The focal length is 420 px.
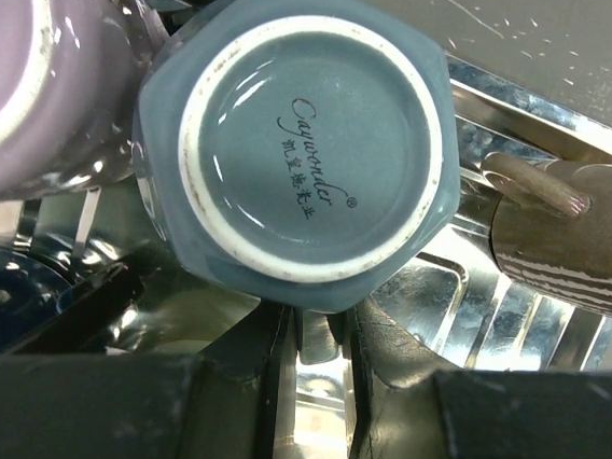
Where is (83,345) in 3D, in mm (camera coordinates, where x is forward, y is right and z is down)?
(135, -71, 37)

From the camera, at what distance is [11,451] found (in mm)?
30

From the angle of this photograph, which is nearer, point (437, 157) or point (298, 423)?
point (437, 157)

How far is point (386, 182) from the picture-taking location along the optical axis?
0.262 ft

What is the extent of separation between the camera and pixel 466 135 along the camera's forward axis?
0.193m

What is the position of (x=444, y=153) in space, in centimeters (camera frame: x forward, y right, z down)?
(8.0, 2.7, -1.5)

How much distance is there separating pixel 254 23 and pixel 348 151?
2.7 cm

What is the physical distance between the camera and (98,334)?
0.141 m

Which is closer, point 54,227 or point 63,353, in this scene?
point 63,353

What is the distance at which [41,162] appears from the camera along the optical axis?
0.096 meters

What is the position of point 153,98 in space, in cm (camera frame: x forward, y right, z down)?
(7.3, -2.6, -2.2)

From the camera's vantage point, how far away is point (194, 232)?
7.7 cm

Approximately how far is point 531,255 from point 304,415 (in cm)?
13.2

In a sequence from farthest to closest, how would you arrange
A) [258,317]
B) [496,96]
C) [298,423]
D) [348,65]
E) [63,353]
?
1. [298,423]
2. [496,96]
3. [63,353]
4. [258,317]
5. [348,65]

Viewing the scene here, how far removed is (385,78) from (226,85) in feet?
0.093

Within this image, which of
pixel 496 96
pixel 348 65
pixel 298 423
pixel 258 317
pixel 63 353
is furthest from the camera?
pixel 298 423

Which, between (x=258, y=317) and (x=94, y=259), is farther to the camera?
(x=94, y=259)

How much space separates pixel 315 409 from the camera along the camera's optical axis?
0.692 feet

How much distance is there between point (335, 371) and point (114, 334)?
105mm

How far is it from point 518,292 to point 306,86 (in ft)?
0.610

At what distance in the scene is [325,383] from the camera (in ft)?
0.686

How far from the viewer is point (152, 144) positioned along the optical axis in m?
0.074
